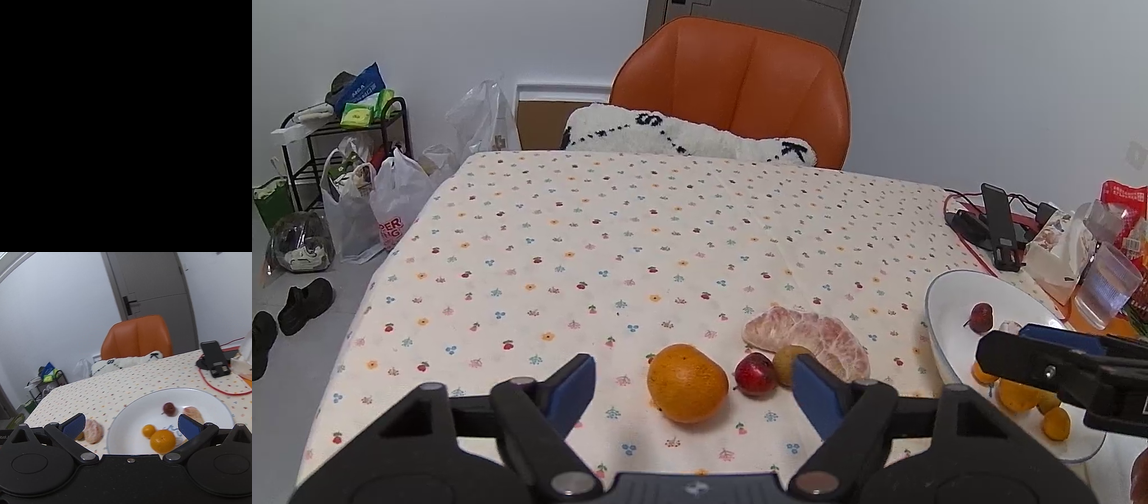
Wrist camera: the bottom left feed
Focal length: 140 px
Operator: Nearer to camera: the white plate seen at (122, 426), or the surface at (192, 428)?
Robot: The surface at (192, 428)
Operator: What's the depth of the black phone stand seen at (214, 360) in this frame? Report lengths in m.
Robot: 0.351 m
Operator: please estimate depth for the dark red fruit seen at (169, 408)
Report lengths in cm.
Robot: 26.2 cm
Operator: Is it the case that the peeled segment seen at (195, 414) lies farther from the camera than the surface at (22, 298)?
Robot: No
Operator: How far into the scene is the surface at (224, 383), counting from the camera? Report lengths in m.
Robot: 0.300 m
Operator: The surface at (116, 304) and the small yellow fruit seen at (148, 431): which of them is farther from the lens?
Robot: The surface at (116, 304)
